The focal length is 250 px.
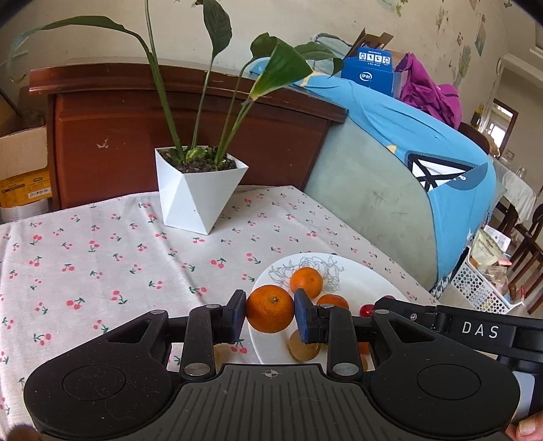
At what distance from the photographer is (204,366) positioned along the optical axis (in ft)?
0.205

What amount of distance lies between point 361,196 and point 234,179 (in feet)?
0.851

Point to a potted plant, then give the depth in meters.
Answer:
(197, 183), 0.244 meters

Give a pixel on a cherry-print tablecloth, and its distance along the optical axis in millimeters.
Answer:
(102, 258), 213 millimeters

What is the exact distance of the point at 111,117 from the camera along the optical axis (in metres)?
0.221

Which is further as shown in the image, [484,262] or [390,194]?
[484,262]

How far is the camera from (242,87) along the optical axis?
280 millimetres

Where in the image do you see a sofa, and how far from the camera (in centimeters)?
(380, 204), 41.1 centimeters

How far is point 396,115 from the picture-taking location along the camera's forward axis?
0.357 m

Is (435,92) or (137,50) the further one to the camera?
(435,92)

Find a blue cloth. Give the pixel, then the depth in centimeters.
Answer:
(407, 129), 34.7 centimeters

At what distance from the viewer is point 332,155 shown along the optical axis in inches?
18.59

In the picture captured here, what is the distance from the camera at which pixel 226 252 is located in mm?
282

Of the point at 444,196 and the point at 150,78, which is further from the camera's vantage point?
the point at 444,196

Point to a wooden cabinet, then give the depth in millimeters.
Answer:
[143, 136], 262 millimeters

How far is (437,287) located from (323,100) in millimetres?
405

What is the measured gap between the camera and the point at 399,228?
0.390 m

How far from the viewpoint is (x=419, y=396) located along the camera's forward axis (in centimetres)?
4.4

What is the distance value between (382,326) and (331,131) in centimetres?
45.7

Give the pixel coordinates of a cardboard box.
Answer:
(24, 166)

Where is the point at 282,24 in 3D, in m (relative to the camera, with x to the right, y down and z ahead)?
(0.031, -0.658, 0.589)

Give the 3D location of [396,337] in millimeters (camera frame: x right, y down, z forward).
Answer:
(41, 34, 72)

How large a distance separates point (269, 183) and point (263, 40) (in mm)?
328
